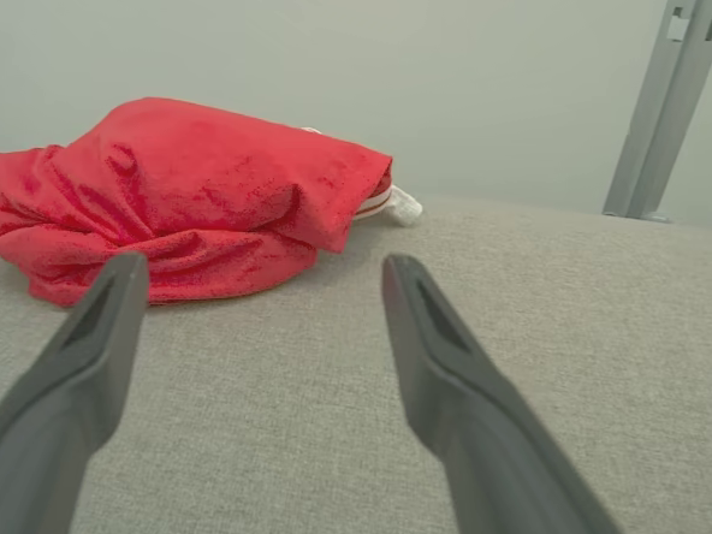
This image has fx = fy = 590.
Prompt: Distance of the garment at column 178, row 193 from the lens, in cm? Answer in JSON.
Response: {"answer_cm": 31.6}

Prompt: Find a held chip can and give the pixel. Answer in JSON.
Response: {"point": null}

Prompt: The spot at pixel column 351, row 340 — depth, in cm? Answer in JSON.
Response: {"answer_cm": 32.4}

